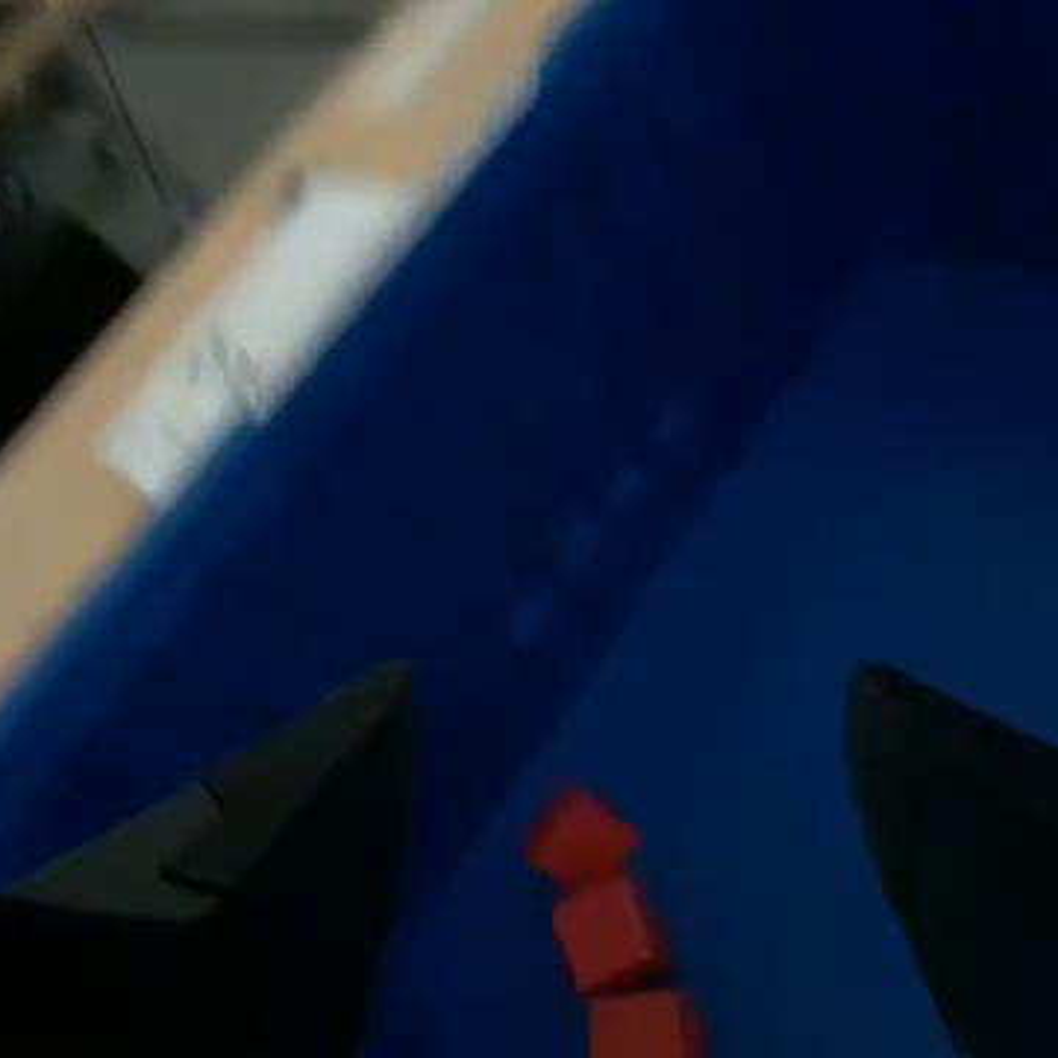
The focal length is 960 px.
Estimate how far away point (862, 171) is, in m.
0.390
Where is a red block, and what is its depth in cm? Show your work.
Location: (615, 956)
Edges: (566, 952), (652, 923)
Size in pixels = √((652 - 566)² + (952 - 923)²) = 91 px
Actual size ≈ 3.1 cm
Depth = focal length · actual size / size in pixels = 960 · 3.1 / 91 = 32.7 cm
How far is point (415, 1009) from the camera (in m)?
0.351
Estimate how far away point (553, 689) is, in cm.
38.8
